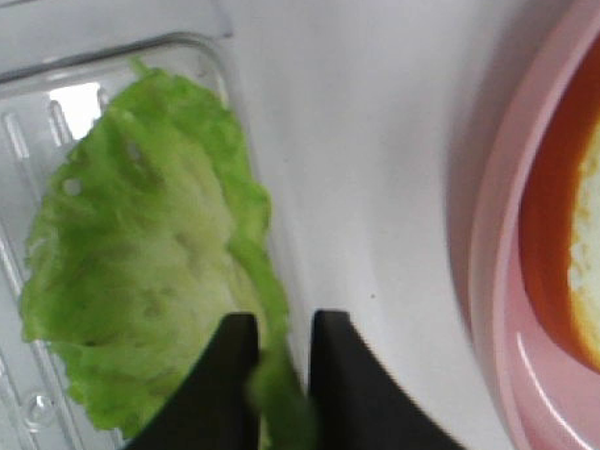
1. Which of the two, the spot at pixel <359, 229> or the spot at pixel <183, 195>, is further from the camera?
It's the spot at pixel <359, 229>.
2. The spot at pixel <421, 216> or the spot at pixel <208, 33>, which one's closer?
The spot at pixel <208, 33> sits closer.
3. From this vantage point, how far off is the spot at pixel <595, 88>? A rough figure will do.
It's roughly 6in from the lens.
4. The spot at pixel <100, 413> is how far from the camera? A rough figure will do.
Roughly 7in.
